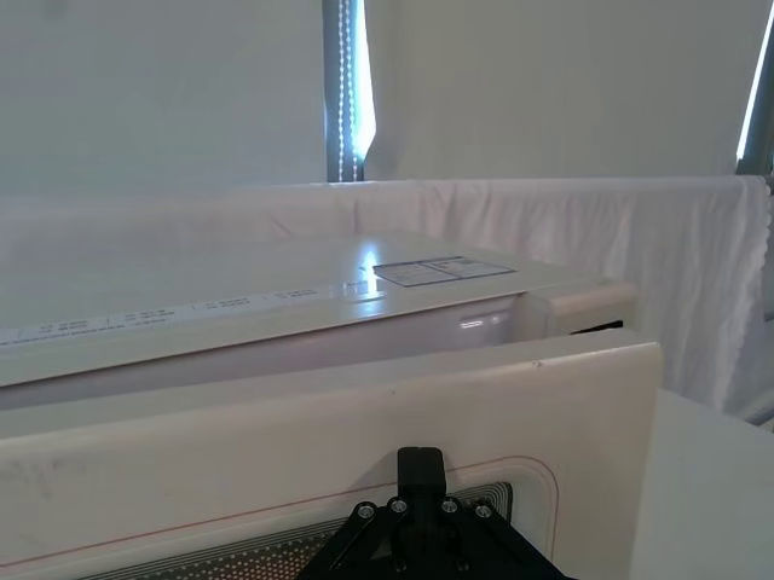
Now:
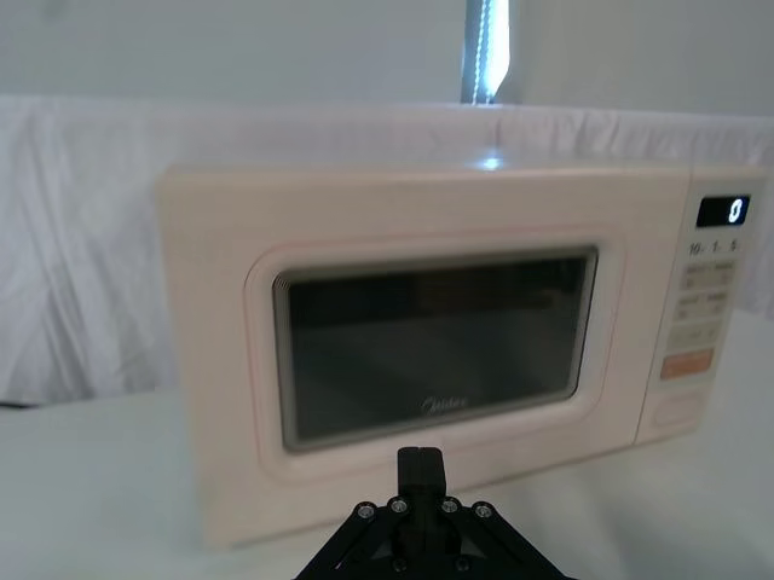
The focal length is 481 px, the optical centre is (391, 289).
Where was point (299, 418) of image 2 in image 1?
out of view
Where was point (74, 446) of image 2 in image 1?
out of view
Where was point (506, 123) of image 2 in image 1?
[365, 203]
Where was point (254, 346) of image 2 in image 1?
out of view
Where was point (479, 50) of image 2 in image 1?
[341, 114]
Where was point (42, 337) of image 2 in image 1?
out of view
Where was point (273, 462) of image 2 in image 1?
out of view
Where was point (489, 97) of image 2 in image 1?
[356, 163]
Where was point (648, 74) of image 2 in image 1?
[521, 133]
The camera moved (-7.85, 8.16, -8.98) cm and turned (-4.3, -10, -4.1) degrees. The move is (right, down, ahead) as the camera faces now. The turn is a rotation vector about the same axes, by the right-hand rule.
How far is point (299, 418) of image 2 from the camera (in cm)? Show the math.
Match in image 1: out of view, so can't triangulate
Estimated depth: about 29.9 cm
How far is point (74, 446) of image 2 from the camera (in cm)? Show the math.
Match in image 1: out of view, so can't triangulate
Estimated depth: about 42.5 cm
